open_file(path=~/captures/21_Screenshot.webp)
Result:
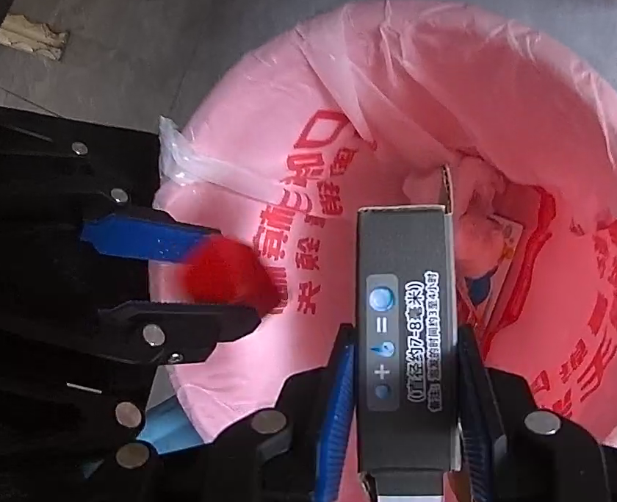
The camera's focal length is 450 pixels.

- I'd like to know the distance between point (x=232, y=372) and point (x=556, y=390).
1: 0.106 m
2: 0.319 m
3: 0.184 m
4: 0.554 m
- 3
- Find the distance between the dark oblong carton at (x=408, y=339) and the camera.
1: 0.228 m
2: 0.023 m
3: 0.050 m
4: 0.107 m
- 4
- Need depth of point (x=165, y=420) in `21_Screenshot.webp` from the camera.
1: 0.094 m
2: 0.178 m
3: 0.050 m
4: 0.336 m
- 4
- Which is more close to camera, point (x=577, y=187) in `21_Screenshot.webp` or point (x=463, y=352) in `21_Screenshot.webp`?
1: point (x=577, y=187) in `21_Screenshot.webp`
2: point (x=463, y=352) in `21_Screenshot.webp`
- 2
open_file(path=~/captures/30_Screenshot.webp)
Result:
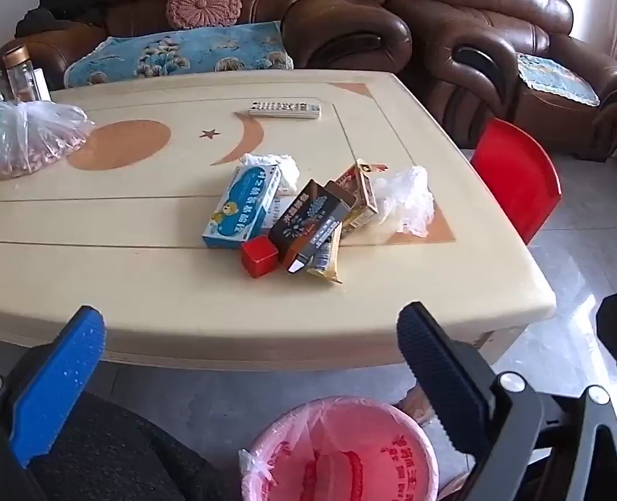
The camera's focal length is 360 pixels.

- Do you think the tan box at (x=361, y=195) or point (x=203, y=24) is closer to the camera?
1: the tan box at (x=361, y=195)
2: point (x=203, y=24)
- 1
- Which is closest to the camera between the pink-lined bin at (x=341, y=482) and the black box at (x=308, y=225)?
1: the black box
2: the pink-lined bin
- 1
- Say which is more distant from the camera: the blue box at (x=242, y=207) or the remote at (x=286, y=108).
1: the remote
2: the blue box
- 1
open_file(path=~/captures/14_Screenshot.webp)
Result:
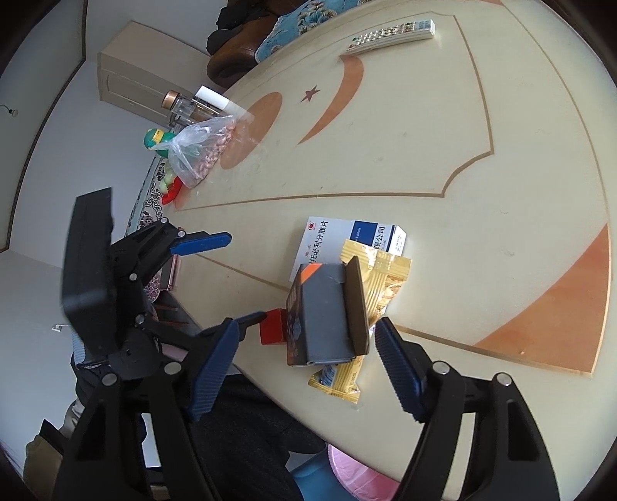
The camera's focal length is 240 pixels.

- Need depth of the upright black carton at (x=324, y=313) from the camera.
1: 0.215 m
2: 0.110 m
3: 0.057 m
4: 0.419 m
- 2
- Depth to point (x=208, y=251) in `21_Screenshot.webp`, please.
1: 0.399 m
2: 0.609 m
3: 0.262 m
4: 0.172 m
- 4
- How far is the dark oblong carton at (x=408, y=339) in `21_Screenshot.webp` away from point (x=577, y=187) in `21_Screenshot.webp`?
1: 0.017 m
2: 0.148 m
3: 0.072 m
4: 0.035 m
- 2
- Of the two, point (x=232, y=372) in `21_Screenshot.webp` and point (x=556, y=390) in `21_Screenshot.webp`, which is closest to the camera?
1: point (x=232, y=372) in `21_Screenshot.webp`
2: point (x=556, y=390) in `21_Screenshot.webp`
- 2
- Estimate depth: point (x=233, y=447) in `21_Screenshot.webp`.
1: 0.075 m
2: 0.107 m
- 1
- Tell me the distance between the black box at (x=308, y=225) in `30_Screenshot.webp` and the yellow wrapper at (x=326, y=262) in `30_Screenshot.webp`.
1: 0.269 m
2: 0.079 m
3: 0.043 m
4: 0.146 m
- 3
